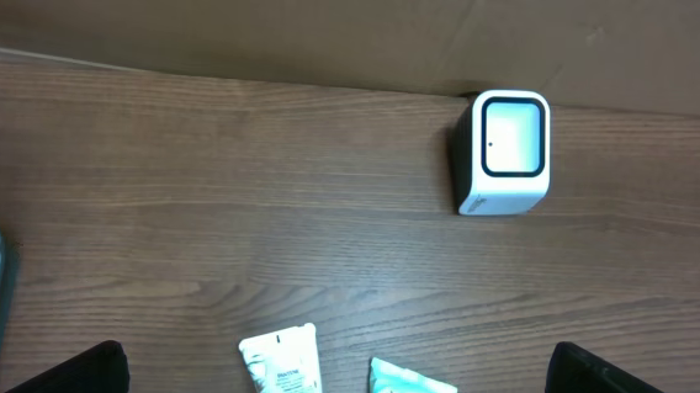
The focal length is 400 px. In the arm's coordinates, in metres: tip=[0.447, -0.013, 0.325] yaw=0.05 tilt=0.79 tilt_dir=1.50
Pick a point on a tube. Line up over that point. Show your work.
Tube: at (281, 351)
Where the gripper would land: (287, 359)
Error right in the picture: about -0.007 m
Error up in the picture: about 0.007 m
Picture right, in the arm's axes = (cos(yaw), sin(yaw)) = (cos(0.05), sin(0.05)) = (0.999, 0.050)
Picture up, in the arm's axes = (-sin(yaw), cos(yaw)) = (-0.050, 0.999)
Move = error right * picture right + error up * picture up = -0.007 * (0.999, 0.050) + 0.007 * (-0.050, 0.999) = (-0.007, 0.007) m
Target = tip + move = (0.447, -0.013) + (-0.007, 0.007) = (0.440, -0.006) m
Length of the move = sqrt((-0.007)^2 + 0.007^2) = 0.010 m
Lined up already (within 0.02 m)? 0.010 < 0.02, so yes
